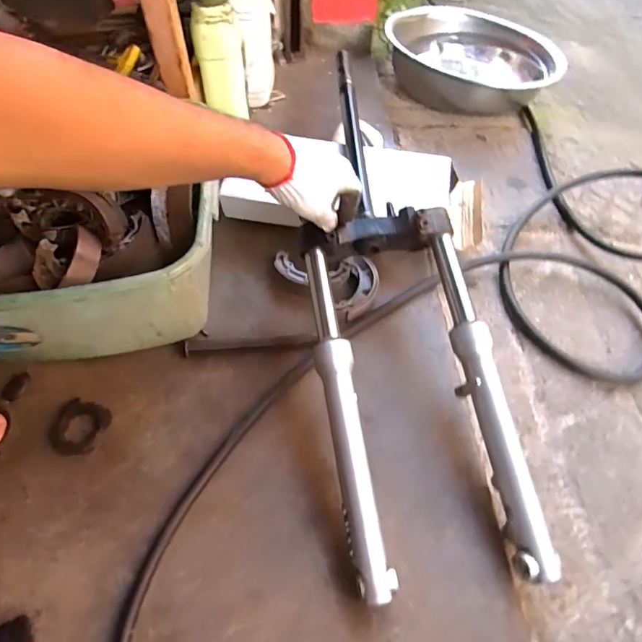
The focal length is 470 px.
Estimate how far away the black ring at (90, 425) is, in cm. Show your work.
Opposite edges: (94, 402), (58, 453)
Real span ≈ 7.2 cm
Span in the image = √((94 − 58)² + (453 − 402)²) = 62 px
Distance = focal length × real span / span in the image = 470 × 7.2 / 62 = 54.6 cm
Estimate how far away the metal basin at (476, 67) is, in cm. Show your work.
Opposite edges: (385, 38), (567, 61)
Real span ≈ 38.6 cm
Span in the image = √((567 − 385)² + (61 − 38)²) = 183 px
Distance = focal length × real span / span in the image = 470 × 38.6 / 183 = 99.1 cm
